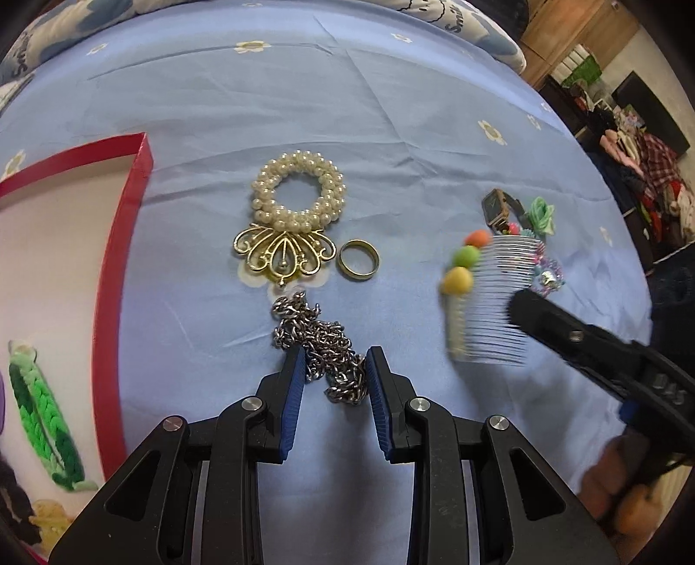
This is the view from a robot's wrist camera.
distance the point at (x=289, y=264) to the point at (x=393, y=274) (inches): 2.3
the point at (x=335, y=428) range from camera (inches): 4.4
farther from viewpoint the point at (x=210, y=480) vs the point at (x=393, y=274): point at (x=393, y=274)
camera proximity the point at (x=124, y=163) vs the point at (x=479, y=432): point at (x=479, y=432)
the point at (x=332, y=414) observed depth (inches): 4.5
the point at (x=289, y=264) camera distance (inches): 5.4
